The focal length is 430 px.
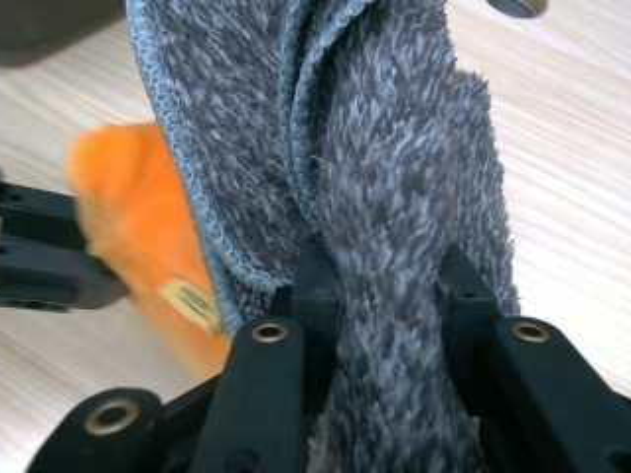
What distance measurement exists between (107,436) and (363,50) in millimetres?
81

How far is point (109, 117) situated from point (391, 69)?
21.3cm

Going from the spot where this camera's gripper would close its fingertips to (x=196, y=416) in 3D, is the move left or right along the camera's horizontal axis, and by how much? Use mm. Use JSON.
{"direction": "left", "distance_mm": 33}

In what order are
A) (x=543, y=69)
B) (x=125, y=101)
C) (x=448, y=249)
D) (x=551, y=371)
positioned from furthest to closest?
(x=543, y=69) → (x=125, y=101) → (x=448, y=249) → (x=551, y=371)

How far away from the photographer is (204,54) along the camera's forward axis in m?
0.109

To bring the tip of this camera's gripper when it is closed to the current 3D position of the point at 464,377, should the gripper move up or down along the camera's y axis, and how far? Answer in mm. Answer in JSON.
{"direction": "down", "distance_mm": 19}

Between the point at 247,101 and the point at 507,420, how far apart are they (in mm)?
90

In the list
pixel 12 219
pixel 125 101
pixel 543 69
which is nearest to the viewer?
pixel 12 219

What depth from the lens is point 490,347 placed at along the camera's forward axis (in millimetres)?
69

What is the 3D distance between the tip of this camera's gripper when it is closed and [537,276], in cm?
14.5

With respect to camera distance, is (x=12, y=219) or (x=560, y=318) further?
(x=560, y=318)

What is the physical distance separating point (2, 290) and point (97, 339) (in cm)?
7.5

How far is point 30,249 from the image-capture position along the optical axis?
13.4 cm

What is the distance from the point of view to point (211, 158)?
102 mm

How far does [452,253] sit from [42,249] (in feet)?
0.402

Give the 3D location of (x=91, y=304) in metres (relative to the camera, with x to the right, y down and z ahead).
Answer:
(-0.075, 0.023, 0.148)

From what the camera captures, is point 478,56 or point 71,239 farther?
point 478,56

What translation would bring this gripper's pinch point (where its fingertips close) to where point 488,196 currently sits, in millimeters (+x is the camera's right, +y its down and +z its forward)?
(33, -18, 4)

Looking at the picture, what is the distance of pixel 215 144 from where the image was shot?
0.340ft

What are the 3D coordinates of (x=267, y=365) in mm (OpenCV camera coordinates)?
(-7, 19, 63)

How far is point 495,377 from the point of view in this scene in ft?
0.216

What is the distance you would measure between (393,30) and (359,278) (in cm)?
5.2

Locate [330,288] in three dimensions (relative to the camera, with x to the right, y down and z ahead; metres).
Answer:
(0.003, 0.009, 0.078)

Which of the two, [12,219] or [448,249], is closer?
[448,249]

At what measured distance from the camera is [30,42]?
26.5 centimetres

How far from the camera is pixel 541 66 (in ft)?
0.922

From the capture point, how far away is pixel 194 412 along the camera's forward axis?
0.067m
